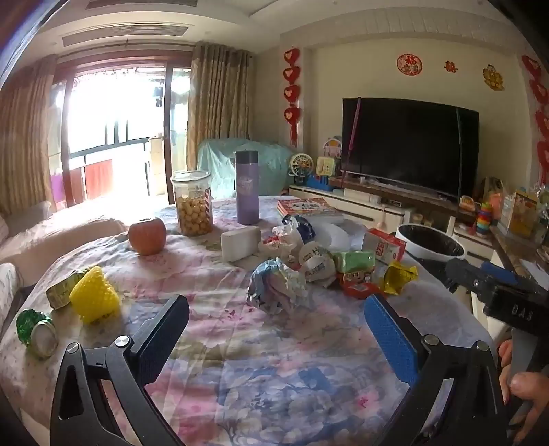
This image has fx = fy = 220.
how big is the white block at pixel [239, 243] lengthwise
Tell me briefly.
Maybe 3.0 in.
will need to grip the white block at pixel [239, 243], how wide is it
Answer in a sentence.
It's about 2.1 in across.
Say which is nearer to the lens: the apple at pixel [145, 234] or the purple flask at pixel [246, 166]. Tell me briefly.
Looks like the apple.
